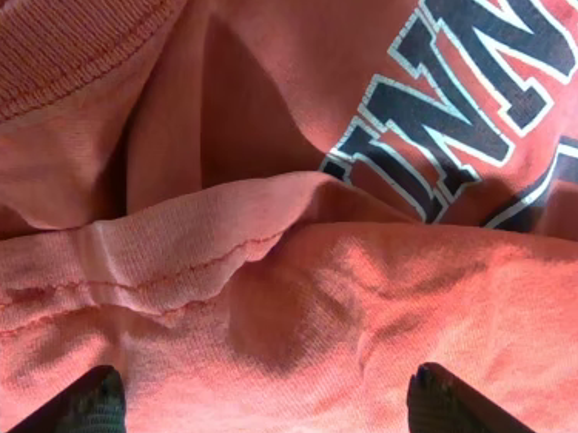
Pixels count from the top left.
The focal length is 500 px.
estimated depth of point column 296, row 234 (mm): 112
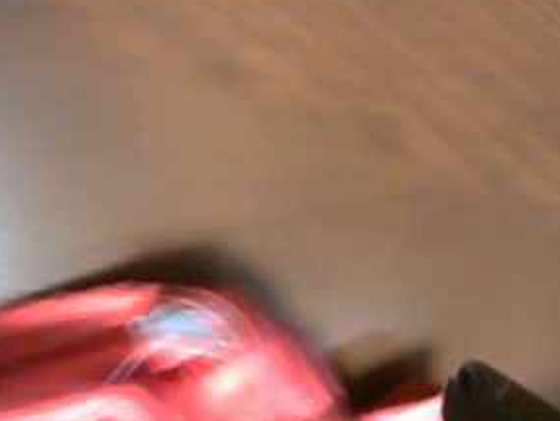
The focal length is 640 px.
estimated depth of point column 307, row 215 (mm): 284
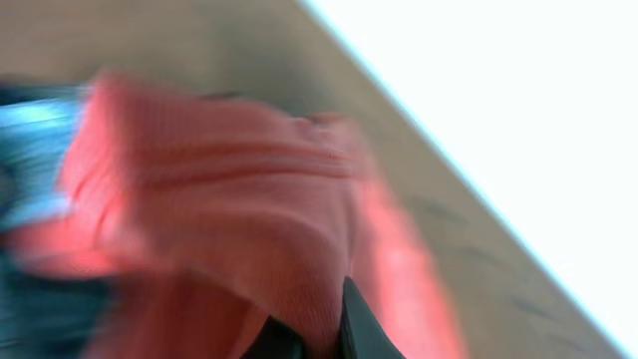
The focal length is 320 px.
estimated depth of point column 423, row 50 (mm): 360
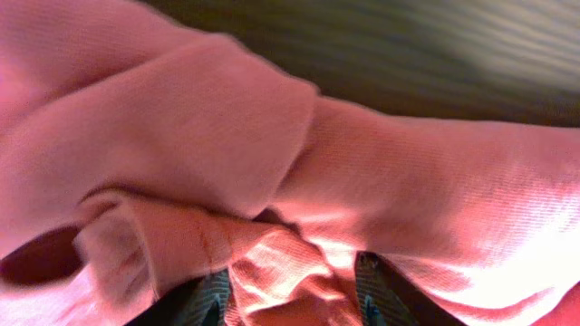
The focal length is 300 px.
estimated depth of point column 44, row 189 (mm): 71
